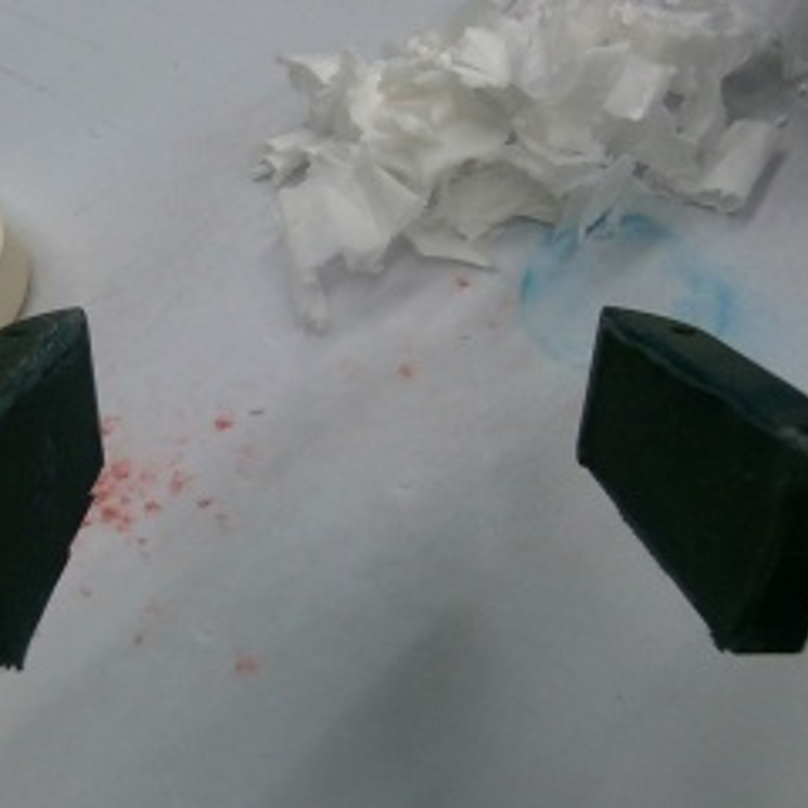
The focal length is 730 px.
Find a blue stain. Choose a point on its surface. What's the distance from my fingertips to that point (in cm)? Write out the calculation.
Where the fingertips would meet: pixel (335, 372), depth ~ 10.8 cm
Blue stain: pixel (637, 267), depth ~ 17.2 cm
Ahead = object depth - fingertip depth = 17.2 - 10.8 = 6.4 cm
Right of the fingertips ~ 7.4 cm
Down from the fingertips ~ -2.8 cm
Distance = sqrt(ahead**2 + right**2 + down**2) = sqrt(6.4**2 + 7.4**2 + (-2.8)**2) = 10.2 cm
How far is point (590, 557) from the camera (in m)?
0.139
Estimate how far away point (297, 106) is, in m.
0.241
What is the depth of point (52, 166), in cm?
25.8
